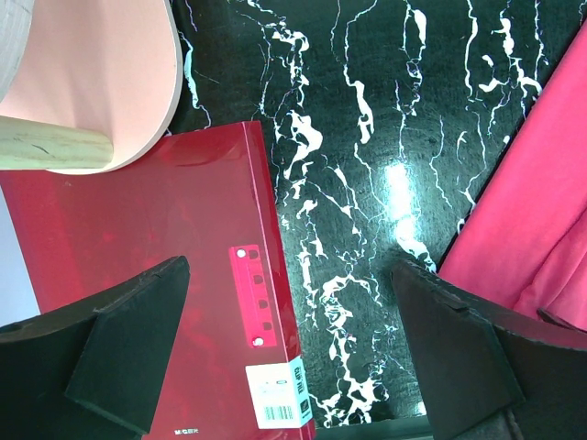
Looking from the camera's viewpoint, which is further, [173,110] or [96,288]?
[96,288]

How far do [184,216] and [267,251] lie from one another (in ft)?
0.266

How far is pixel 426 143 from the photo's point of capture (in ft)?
1.017

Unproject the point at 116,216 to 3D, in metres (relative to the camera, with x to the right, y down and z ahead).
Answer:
(-0.164, -0.006, 0.327)

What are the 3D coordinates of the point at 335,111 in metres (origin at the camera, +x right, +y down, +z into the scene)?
(0.035, -0.097, 0.308)

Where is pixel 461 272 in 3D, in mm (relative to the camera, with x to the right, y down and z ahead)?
(152, 45, 323)

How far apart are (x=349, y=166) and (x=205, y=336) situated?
8.26 inches

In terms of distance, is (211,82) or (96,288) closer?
(211,82)

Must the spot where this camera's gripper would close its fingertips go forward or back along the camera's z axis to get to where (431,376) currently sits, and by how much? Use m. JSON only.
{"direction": "back", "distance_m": 0.035}

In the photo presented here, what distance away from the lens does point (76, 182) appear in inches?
12.72

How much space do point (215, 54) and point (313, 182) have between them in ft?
0.452

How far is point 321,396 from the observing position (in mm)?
356

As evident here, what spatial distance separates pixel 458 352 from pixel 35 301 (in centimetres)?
39.1

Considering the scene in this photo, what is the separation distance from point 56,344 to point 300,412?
32.6 cm

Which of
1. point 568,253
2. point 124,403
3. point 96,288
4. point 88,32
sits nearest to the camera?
point 124,403

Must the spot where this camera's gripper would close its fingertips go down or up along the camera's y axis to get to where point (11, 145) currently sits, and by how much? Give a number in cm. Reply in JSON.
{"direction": "up", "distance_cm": 6.2}

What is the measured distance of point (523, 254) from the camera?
318mm

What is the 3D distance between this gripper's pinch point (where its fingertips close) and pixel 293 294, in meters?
0.194

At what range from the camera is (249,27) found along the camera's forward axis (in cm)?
29.8

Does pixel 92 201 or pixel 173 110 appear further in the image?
pixel 92 201

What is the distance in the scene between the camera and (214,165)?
31.0cm

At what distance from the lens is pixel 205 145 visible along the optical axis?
307mm

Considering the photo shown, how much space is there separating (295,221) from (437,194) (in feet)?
0.420

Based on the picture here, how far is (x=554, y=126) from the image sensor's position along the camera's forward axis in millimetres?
296

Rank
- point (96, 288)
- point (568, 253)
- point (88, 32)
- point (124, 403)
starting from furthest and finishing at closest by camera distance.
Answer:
1. point (96, 288)
2. point (568, 253)
3. point (88, 32)
4. point (124, 403)

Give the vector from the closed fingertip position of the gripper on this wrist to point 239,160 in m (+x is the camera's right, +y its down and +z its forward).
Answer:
(-0.045, -0.073, 0.156)

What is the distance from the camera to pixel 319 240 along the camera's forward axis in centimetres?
32.8
